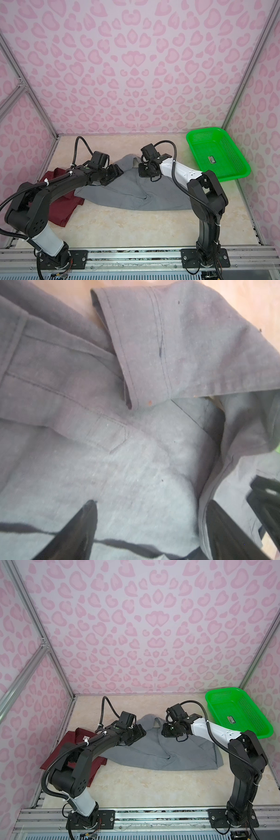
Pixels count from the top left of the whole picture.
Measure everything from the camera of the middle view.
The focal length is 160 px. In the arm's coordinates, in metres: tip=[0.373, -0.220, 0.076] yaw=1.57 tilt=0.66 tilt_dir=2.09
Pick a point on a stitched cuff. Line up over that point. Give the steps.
Stitched cuff: at (140, 350)
Going straight down, the gripper lands at: (111, 470)
Error right in the image ~ 0.023 m
Error up in the image ~ 0.098 m
Image right, in the arm's axes = (cos(yaw), sin(yaw)) = (cos(1.57), sin(1.57)) = (0.001, 1.000)
Image up, in the arm's axes = (-sin(yaw), cos(yaw)) = (-1.000, 0.001)
Move = error right * image right + error up * image up = 0.023 * (0.001, 1.000) + 0.098 * (-1.000, 0.001) = (-0.098, 0.023) m
Goal = tip + move = (0.373, -0.220) + (-0.098, 0.023) = (0.275, -0.197) m
Length of the move = sqrt((-0.098)**2 + 0.023**2) = 0.101 m
Lined up already (within 0.02 m)? 0.101 >= 0.02, so no
